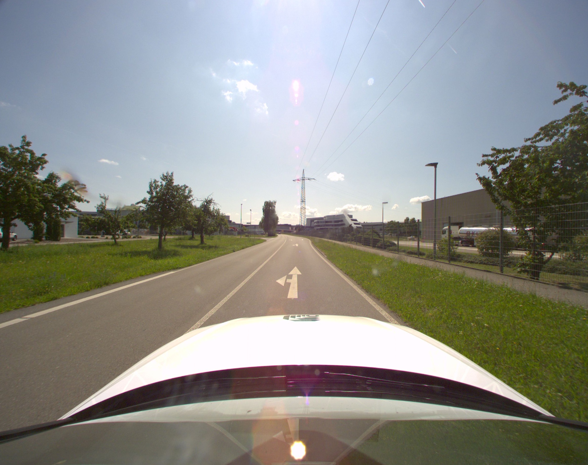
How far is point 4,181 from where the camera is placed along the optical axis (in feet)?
40.8

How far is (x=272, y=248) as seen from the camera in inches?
840

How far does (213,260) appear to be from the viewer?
12677 millimetres

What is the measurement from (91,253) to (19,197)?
4366 mm

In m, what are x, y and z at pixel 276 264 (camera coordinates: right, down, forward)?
(-1.06, 1.62, 10.76)

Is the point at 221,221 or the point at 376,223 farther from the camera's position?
the point at 221,221

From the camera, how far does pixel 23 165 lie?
1273 centimetres

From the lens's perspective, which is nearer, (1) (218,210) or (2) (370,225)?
(2) (370,225)

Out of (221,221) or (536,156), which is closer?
(536,156)

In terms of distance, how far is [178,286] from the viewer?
6471 mm

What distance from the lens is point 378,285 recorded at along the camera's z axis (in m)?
6.13

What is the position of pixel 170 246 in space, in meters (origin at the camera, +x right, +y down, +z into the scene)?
(-12.48, 1.46, 21.51)

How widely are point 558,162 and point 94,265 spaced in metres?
18.2

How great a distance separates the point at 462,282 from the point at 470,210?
155 ft

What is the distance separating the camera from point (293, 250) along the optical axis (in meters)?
18.8

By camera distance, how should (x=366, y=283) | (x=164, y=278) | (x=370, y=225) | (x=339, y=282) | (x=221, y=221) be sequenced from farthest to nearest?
(x=221, y=221) > (x=370, y=225) > (x=164, y=278) > (x=339, y=282) > (x=366, y=283)

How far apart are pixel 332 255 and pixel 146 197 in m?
14.3

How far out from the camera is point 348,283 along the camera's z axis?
657 cm

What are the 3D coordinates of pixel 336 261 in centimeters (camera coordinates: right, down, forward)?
(188, 148, 1083)

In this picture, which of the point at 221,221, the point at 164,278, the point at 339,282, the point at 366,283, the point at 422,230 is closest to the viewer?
the point at 366,283

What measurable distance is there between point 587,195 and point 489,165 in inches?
100

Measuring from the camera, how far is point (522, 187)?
7525 millimetres

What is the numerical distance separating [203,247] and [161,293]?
54.9ft
